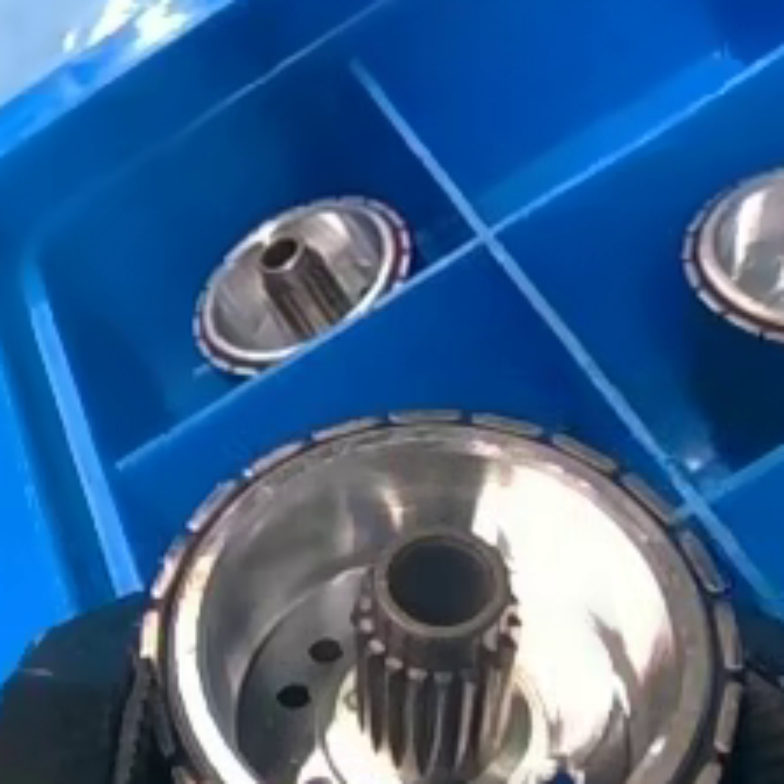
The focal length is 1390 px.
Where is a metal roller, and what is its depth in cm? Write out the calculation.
Pixel: (442, 652)
Endpoints: (175, 776), (739, 651)
Size in pixels = √((739 - 175)² + (776 - 651)²) = 578 px
Real size ≈ 3.5 cm
Distance from the camera = focal length · real size / size in pixels = 1390 · 3.5 / 578 = 8.4 cm
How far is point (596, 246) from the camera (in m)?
0.172
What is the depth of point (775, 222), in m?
0.165
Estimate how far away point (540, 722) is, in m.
0.086
